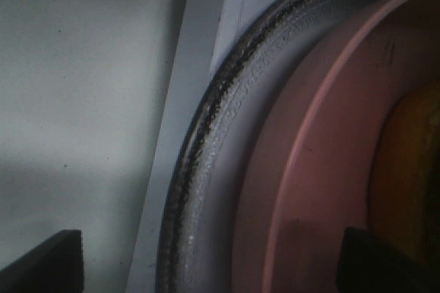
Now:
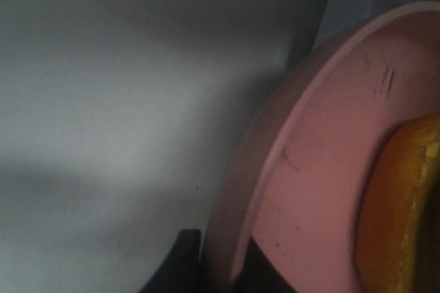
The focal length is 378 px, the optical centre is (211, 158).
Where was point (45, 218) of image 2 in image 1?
out of view
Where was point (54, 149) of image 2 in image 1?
out of view
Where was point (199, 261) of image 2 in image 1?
on the gripper
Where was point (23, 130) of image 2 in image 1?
out of view
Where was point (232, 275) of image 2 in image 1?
on the gripper
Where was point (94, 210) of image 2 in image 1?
out of view
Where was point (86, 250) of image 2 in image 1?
out of view
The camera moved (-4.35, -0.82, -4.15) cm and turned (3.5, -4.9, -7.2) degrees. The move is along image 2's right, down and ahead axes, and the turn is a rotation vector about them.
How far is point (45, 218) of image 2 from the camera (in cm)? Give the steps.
Same point in image 1: out of view, so can't triangulate
Depth ≈ 16.4 cm
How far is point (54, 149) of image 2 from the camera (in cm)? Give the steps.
Same point in image 1: out of view, so can't triangulate
Depth ≈ 16.2 cm
